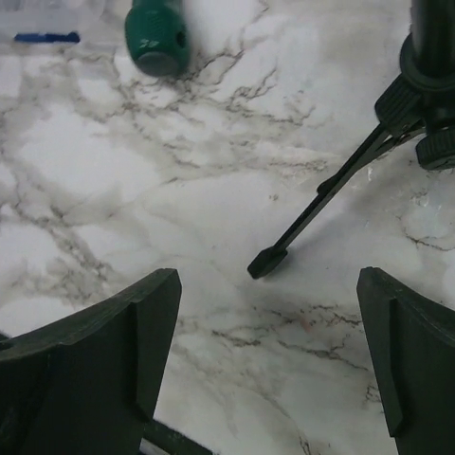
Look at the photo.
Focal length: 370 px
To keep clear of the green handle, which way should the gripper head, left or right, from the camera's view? right
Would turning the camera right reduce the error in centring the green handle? no
